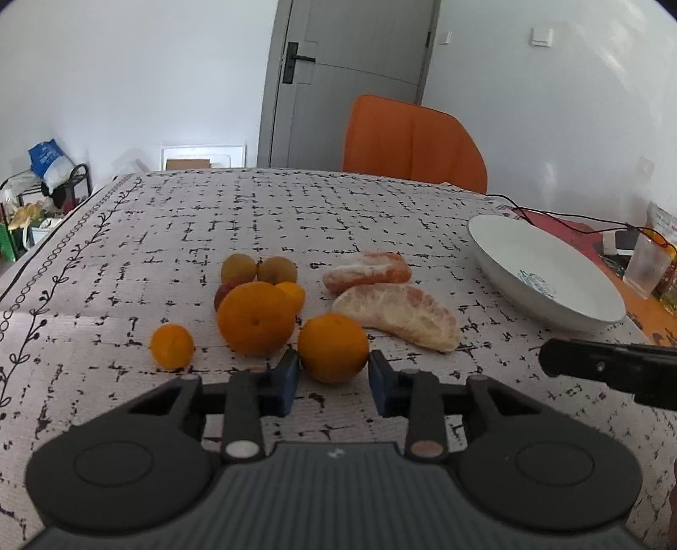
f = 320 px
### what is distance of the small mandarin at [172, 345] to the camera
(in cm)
14.6

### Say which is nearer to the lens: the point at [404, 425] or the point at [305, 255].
point at [404, 425]

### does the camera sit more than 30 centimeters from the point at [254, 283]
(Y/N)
N

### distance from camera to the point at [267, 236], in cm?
28.1

